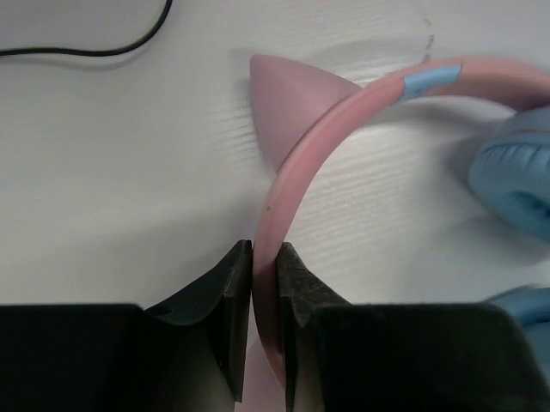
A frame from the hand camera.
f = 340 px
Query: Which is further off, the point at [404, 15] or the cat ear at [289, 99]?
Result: the point at [404, 15]
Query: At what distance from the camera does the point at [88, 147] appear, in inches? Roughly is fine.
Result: about 6 in
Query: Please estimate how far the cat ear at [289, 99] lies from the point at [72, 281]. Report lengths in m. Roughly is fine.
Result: about 0.14 m
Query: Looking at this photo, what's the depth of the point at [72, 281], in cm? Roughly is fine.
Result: about 16 cm
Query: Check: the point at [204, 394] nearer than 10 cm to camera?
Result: yes
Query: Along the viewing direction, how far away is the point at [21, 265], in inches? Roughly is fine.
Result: about 6 in
